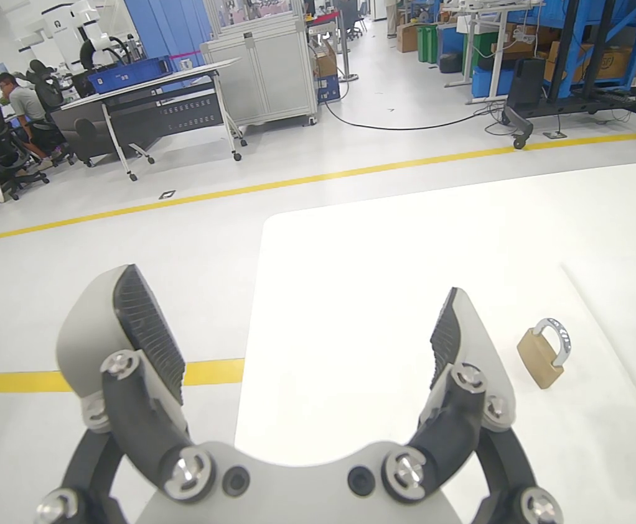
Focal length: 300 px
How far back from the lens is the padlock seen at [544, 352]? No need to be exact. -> 25 centimeters, roughly.
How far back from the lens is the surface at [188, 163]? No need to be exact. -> 278 centimeters, roughly.
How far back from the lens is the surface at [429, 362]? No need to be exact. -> 30 centimeters, roughly.
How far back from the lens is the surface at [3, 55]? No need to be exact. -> 424 centimeters, roughly.
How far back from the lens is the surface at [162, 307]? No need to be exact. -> 142 centimeters, roughly.
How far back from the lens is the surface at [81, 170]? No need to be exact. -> 326 centimeters, roughly.
